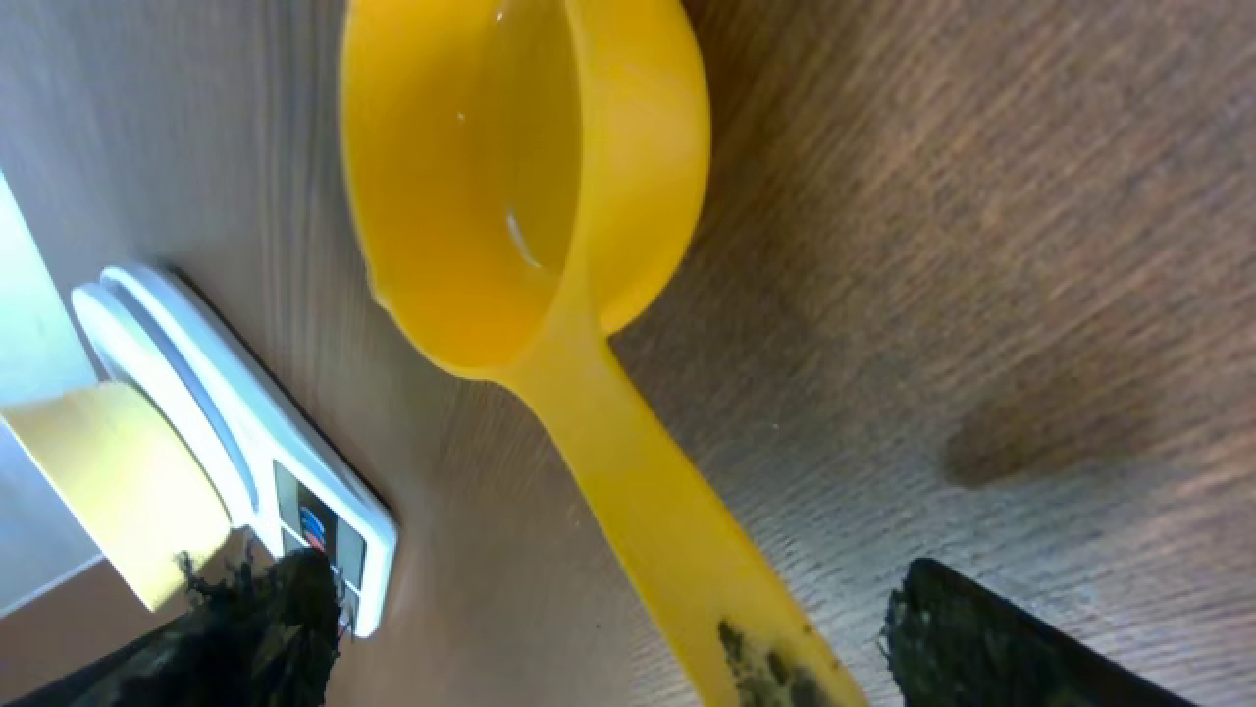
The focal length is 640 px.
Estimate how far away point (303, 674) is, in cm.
8.6
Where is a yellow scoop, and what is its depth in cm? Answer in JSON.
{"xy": [524, 116], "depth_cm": 10.9}
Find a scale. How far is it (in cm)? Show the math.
Location: (295, 493)
Edges: (100, 280), (383, 601)
Apparent size = √((383 − 100)² + (601 − 280)²) = 428 px
True size ≈ 20.2 cm
Depth = focal length × true size ÷ apparent size = 640 × 20.2 ÷ 428 = 30.2 cm
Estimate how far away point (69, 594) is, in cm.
92.3
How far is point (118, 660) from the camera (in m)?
0.06
